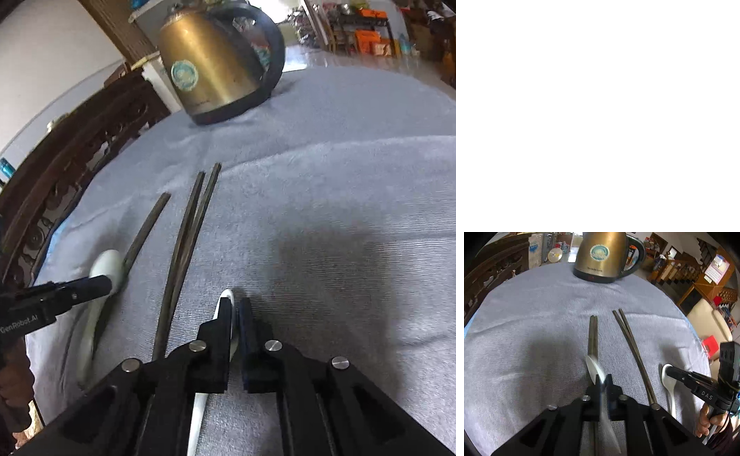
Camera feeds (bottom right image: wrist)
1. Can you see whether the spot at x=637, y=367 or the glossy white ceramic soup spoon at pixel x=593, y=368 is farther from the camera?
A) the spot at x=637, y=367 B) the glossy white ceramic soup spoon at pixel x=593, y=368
A) the spot at x=637, y=367
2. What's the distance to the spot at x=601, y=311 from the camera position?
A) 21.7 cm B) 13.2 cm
A) 21.7 cm
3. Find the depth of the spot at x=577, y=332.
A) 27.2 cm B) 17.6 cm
B) 17.6 cm
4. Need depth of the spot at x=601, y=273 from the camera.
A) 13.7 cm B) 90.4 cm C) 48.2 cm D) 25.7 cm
D) 25.7 cm
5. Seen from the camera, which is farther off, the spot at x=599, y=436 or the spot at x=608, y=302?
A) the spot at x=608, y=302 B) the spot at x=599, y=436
A) the spot at x=608, y=302
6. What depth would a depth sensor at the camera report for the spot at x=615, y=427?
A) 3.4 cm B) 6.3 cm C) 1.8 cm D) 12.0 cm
D) 12.0 cm
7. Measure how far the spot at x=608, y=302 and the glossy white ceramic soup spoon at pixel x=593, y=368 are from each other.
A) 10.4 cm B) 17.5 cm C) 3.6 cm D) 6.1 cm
B) 17.5 cm
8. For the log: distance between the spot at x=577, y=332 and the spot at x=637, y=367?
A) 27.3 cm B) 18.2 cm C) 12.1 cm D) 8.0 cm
C) 12.1 cm
